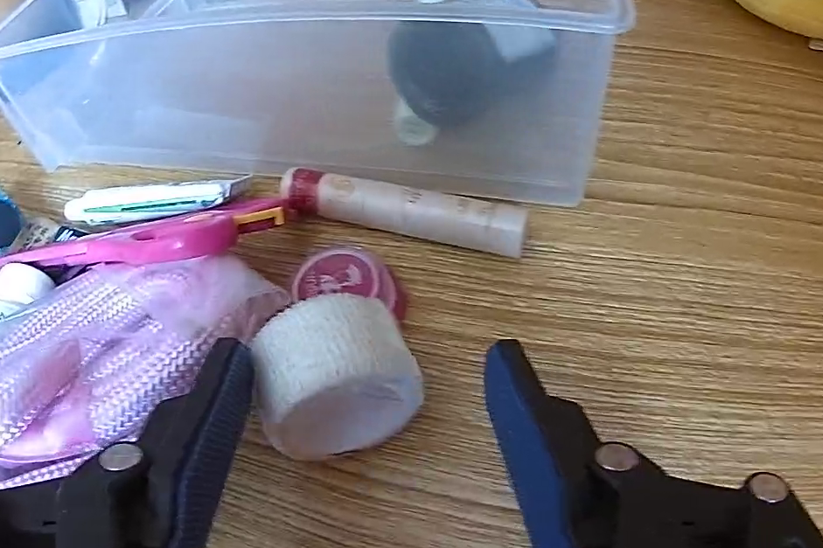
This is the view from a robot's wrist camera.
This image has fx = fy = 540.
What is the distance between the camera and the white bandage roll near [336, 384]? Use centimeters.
About 10.6 cm from the camera.

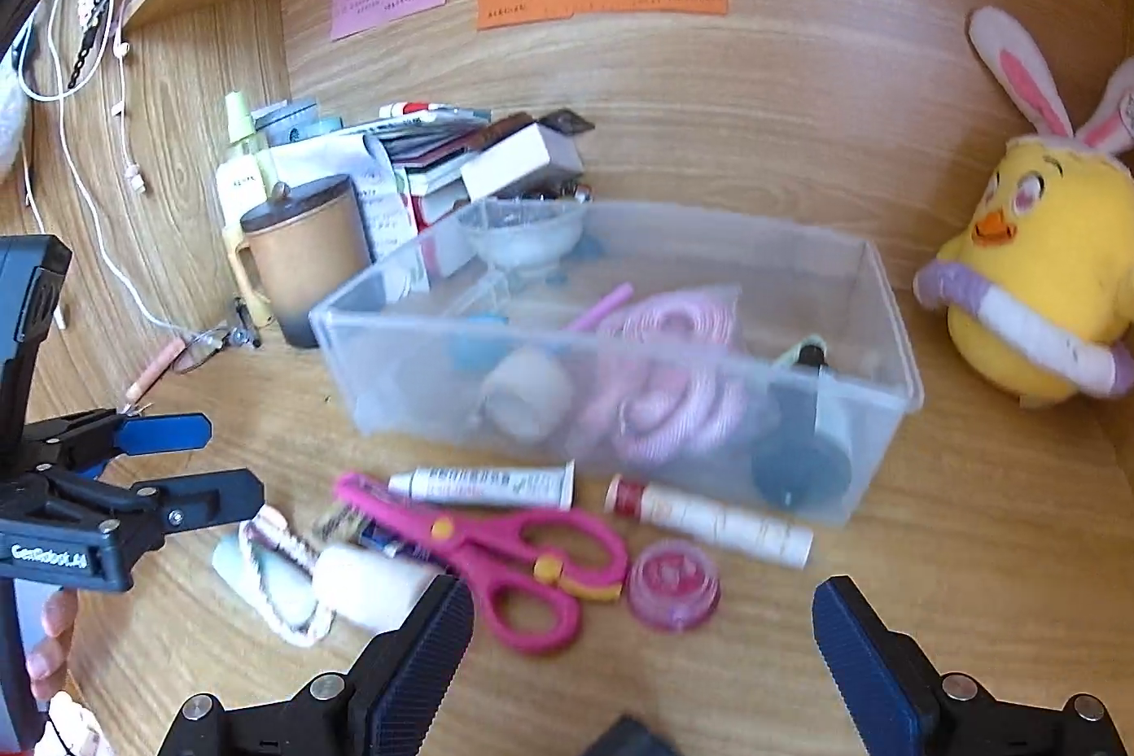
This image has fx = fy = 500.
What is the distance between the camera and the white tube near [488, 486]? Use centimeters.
About 20.5 cm from the camera.

